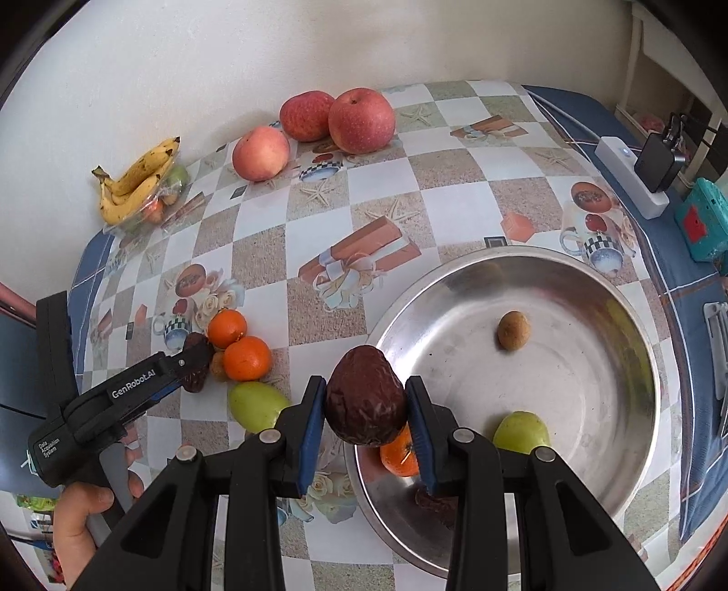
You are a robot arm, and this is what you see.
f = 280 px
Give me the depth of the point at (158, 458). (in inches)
8.6 inches
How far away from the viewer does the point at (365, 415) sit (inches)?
3.9 inches
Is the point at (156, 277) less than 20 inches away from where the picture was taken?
yes
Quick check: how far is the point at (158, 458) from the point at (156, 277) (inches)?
9.3 inches
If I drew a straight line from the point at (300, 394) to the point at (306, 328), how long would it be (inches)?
2.2 inches
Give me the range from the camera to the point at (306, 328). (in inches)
9.1 inches
